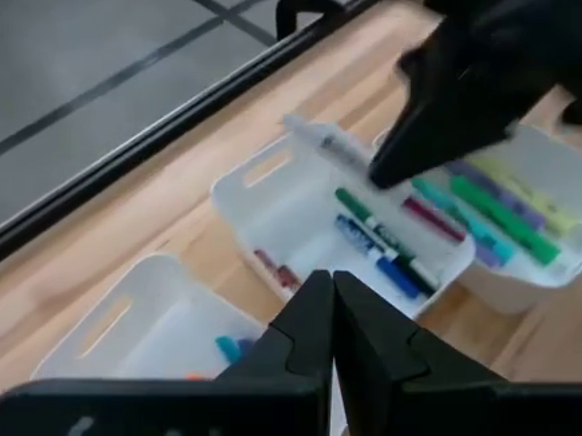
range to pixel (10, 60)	209.3 cm
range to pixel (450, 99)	22.5 cm
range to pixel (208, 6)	229.9 cm
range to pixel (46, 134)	181.3 cm
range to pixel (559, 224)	41.4 cm
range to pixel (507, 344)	37.2 cm
